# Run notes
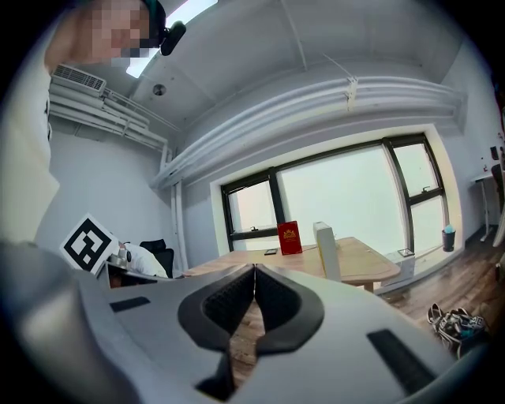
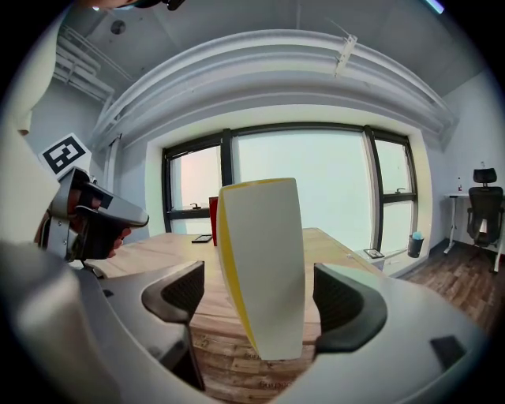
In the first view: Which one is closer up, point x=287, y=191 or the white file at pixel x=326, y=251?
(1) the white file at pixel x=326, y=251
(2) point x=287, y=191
(1) the white file at pixel x=326, y=251
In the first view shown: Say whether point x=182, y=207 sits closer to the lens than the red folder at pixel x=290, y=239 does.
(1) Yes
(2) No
(2) No
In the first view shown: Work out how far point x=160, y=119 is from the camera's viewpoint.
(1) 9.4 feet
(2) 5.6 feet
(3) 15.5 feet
(2) 5.6 feet
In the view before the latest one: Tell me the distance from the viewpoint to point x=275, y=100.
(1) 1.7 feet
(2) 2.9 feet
(2) 2.9 feet
